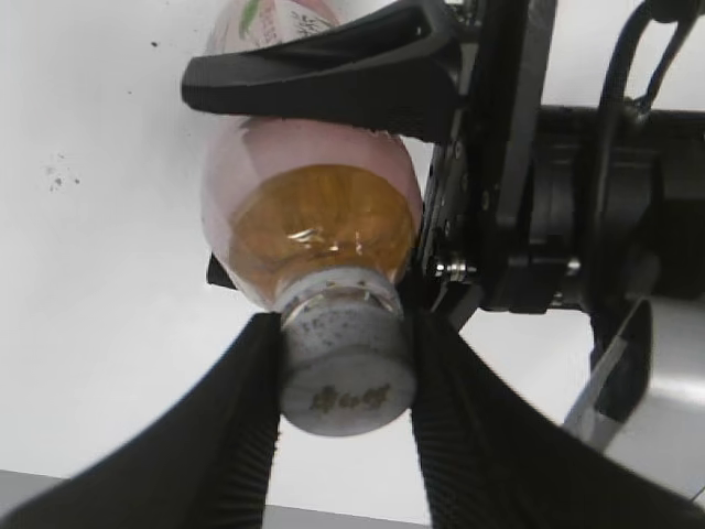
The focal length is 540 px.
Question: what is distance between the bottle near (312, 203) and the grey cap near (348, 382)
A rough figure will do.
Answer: About 4 centimetres apart.

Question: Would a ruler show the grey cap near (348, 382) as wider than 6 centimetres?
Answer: no

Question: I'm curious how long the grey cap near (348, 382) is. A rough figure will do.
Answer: I'd put the grey cap near (348, 382) at 3 centimetres.

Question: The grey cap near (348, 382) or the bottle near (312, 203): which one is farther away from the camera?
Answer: The bottle lies farther out.

